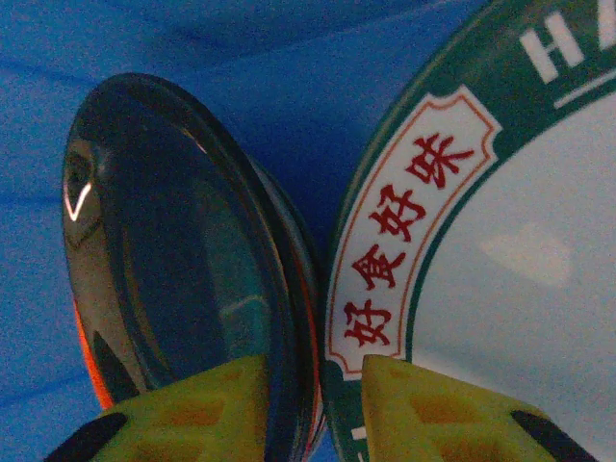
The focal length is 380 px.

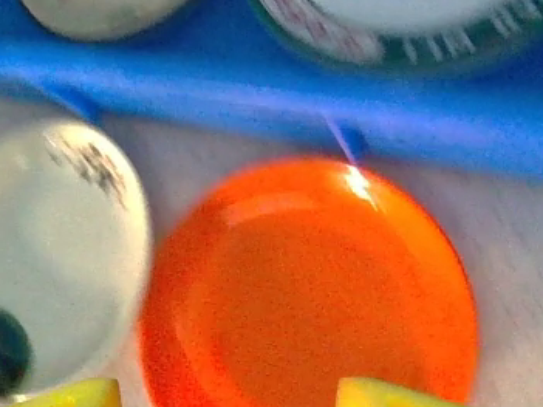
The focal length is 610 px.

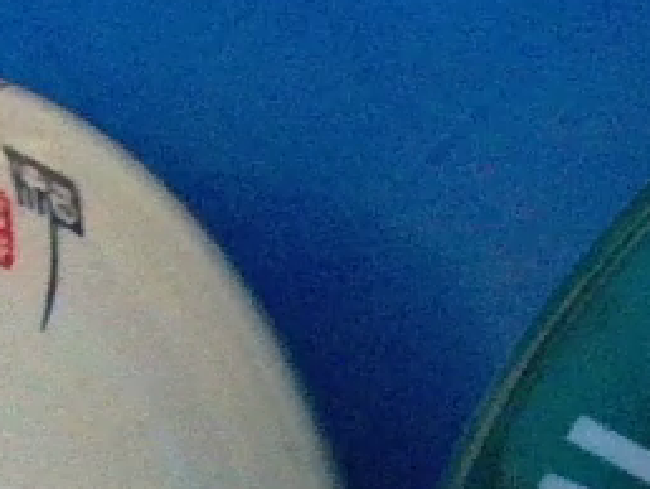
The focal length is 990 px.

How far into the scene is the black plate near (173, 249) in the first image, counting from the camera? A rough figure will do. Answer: 14 cm
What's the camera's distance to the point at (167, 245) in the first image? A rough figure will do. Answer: 14 cm
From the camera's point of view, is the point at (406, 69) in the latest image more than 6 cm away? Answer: Yes
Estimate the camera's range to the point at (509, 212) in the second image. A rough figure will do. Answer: 27 cm
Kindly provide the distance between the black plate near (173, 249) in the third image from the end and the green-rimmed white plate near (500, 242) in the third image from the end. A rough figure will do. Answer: 11 cm
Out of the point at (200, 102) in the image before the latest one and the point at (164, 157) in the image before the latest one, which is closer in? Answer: The point at (200, 102) in the image before the latest one
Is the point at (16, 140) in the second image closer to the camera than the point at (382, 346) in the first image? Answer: No
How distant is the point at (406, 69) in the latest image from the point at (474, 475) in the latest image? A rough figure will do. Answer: 6 cm
